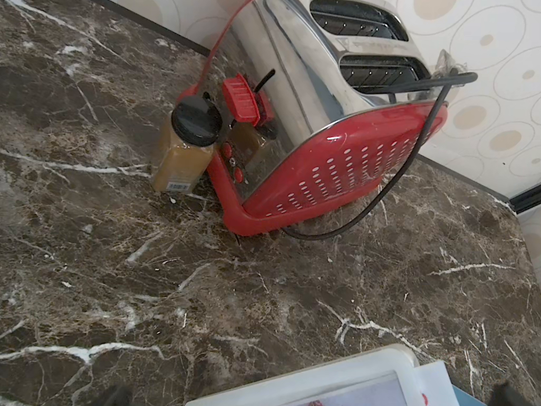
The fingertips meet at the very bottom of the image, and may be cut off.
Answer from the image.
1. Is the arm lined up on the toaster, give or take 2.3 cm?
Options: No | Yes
No
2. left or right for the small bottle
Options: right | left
left
